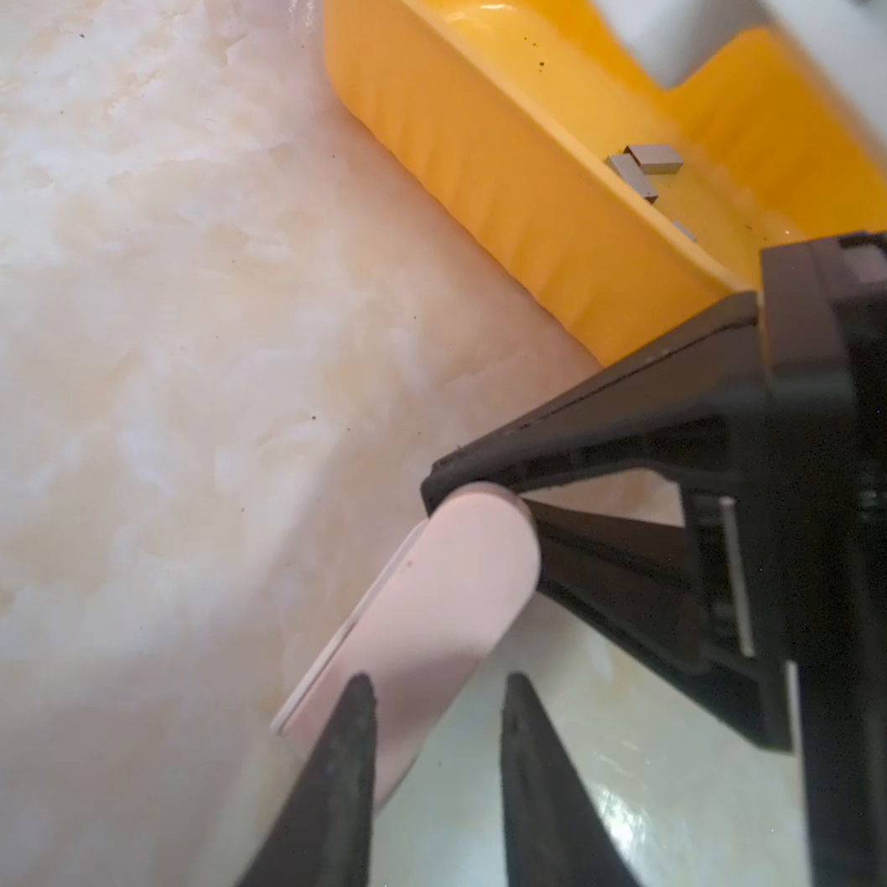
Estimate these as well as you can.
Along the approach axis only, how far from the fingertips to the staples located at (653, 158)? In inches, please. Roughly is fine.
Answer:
8 inches
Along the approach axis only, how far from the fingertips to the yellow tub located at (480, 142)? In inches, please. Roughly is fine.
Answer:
5 inches
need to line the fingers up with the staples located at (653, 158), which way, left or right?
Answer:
Right
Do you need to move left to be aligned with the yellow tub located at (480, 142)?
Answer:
No
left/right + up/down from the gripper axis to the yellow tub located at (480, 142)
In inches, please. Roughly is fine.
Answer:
Right by 1 inch and up by 3 inches
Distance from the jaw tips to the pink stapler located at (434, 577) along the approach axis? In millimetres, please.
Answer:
21 millimetres
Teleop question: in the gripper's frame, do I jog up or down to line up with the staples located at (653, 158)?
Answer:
Up
